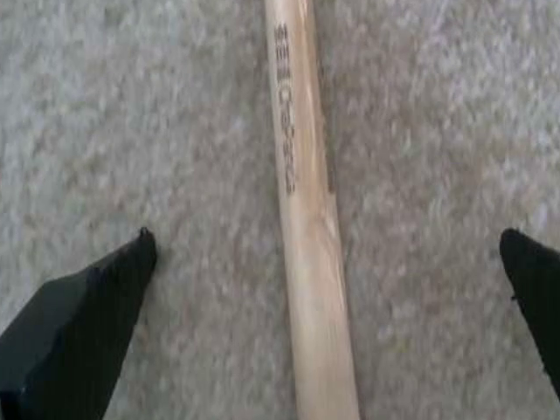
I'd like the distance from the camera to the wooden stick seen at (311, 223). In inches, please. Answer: Somewhere near 4.4 in.
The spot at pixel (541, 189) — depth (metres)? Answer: It's roughly 0.126 m from the lens.
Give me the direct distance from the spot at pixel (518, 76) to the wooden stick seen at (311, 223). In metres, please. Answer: Close to 0.079 m.
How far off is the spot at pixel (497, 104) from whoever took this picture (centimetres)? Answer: Around 13.1 cm.
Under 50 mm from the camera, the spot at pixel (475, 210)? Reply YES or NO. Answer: NO
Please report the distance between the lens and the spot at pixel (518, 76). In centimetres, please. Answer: Close to 13.3 cm.
